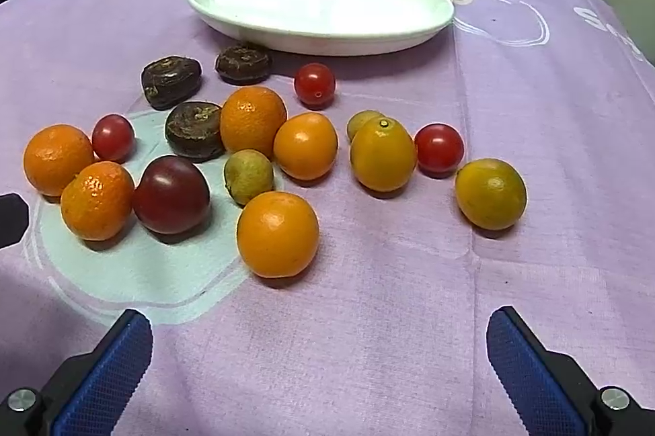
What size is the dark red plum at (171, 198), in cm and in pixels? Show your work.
Actual span ≈ 4.1 cm
Opposite edges: (152, 160), (189, 234)
Apparent span = √((189 − 152)² + (234 − 160)²) = 83 px
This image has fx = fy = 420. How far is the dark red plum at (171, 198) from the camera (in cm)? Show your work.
Depth = focal length × actual span / apparent span = 420 × 4.1 / 83 = 20.7 cm
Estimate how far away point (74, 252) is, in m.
0.19
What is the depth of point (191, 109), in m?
0.25
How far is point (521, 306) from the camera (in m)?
0.18
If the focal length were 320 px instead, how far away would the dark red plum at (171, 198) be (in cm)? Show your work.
Depth = focal length × actual span / apparent span = 320 × 4.1 / 83 = 15.8 cm
